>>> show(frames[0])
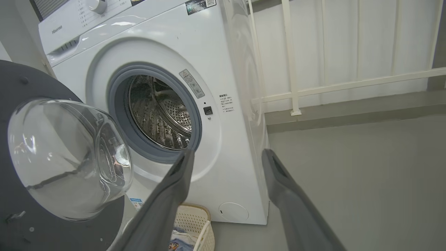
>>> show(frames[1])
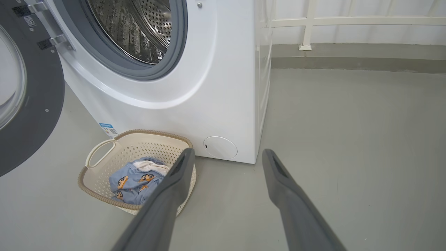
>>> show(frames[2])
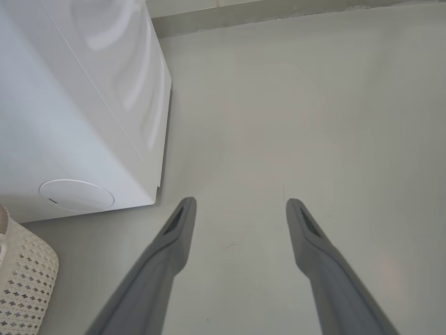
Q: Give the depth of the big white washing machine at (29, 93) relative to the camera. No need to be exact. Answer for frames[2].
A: 8 inches
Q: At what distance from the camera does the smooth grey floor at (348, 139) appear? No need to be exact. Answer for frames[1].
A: 21 inches
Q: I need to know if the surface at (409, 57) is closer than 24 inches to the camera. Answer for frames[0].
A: no
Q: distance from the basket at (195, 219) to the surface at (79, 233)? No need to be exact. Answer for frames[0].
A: 14 inches
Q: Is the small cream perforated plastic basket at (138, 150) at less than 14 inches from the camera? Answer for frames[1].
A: no
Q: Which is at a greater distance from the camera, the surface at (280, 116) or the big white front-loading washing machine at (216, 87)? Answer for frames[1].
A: the surface at (280, 116)
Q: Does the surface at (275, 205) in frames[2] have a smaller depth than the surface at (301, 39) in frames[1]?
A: yes
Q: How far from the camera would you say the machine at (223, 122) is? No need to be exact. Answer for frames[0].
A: 17 inches
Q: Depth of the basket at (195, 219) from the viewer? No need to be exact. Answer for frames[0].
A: 23 inches
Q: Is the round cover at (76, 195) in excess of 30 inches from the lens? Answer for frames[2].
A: no
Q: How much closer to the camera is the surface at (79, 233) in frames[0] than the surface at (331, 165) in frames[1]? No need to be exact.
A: 6 inches
